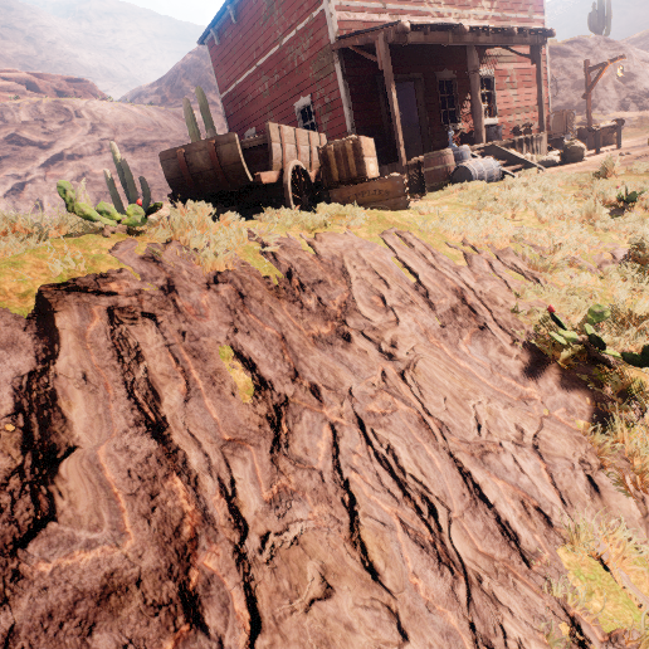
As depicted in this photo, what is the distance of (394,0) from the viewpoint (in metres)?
10.5

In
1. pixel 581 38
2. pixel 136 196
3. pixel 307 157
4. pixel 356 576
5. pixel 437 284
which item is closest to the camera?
pixel 356 576

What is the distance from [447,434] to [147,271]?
6.54 feet

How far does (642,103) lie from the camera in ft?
89.9

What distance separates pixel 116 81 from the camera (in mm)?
75066

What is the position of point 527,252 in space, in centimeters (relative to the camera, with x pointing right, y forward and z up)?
(226, 435, 81)

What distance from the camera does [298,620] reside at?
153 cm

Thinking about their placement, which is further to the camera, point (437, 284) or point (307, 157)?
point (307, 157)

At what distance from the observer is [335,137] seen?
11.1 m

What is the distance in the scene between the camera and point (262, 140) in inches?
210

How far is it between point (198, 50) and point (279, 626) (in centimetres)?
6510

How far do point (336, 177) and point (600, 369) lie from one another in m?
4.11

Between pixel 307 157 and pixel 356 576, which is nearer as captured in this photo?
pixel 356 576

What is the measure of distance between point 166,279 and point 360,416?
4.42 feet

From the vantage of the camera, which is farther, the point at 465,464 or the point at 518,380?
the point at 518,380

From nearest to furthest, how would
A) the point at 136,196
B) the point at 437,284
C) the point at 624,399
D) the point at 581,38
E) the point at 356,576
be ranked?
the point at 356,576, the point at 624,399, the point at 437,284, the point at 136,196, the point at 581,38

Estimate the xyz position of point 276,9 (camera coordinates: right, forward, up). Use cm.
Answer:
(-139, 1118, 913)

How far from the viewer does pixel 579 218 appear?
516 centimetres

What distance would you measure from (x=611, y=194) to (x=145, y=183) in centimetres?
1589

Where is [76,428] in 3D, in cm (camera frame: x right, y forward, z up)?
(-93, 156, -38)

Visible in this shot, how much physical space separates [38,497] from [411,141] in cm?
2116

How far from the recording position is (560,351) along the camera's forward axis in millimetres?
3256

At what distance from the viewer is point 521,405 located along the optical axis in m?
2.91
